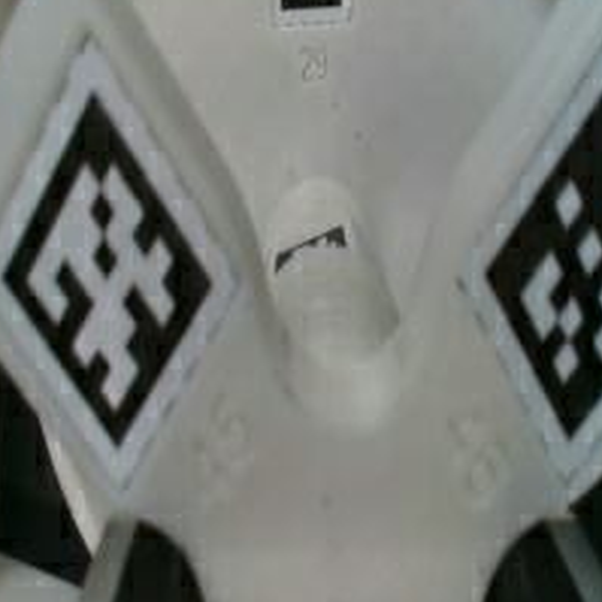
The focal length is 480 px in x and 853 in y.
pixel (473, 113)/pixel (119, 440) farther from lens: pixel (473, 113)
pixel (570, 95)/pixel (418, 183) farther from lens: pixel (418, 183)
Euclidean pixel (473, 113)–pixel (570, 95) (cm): 11.0
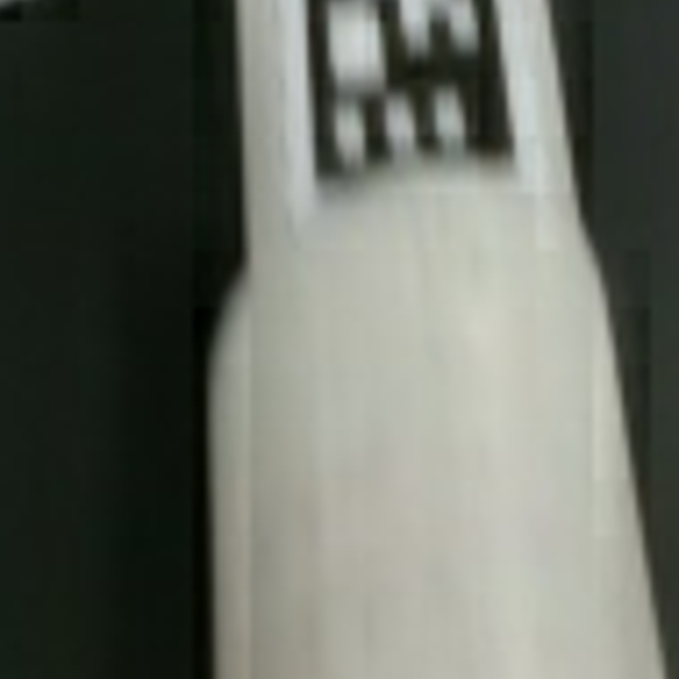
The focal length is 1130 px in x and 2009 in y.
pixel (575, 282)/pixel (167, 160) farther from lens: pixel (167, 160)
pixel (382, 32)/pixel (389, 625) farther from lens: pixel (382, 32)
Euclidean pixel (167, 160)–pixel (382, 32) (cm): 4.5
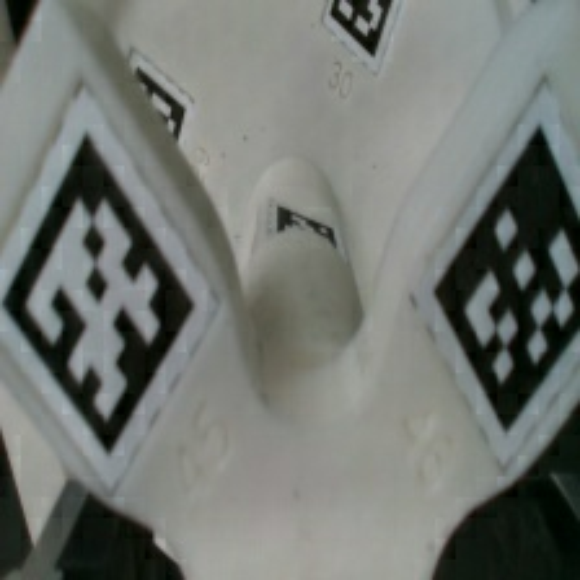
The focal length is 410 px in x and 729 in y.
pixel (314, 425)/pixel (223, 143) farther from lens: pixel (223, 143)
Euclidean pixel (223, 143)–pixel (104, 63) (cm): 11.0
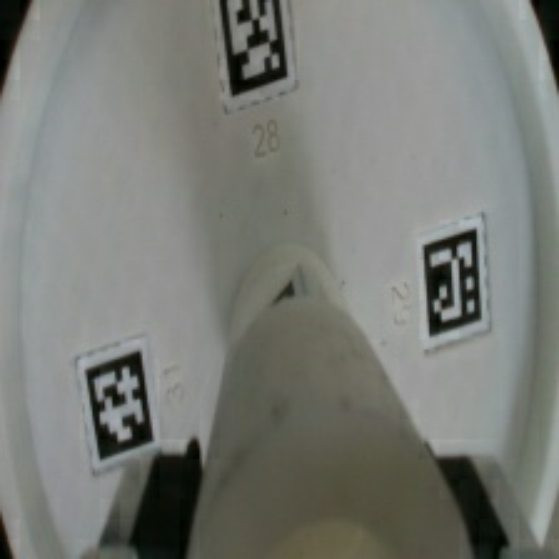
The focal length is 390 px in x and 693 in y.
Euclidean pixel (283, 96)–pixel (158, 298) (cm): 5.9
